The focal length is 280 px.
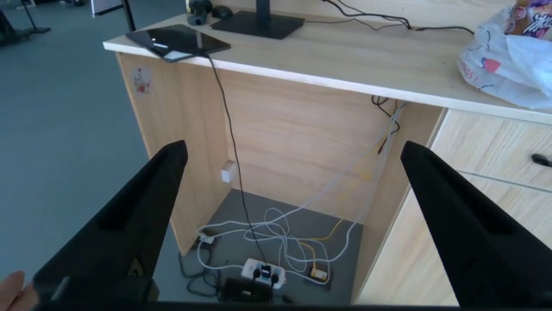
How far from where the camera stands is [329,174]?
116.9 centimetres

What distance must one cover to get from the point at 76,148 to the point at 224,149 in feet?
3.181

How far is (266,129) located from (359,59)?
59.2 cm

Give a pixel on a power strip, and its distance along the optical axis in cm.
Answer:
(249, 269), 110.1 cm

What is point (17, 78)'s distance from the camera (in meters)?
2.091

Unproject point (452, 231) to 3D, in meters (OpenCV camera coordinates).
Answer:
(0.059, 0.023, 0.096)

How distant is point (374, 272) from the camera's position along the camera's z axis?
0.786 meters

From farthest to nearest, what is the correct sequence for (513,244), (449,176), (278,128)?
1. (278,128)
2. (449,176)
3. (513,244)

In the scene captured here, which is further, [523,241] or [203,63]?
[203,63]

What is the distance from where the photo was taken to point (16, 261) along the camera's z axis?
1.134 m

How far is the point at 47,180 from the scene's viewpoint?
1.424 metres

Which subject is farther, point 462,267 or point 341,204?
point 341,204

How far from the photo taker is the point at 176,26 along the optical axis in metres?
0.685

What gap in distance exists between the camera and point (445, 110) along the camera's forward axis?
473 millimetres

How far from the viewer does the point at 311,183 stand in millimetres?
1232

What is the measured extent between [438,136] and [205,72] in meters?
0.740

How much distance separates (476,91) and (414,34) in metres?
0.318

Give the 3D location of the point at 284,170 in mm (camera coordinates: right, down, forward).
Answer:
(31, 31, 1240)
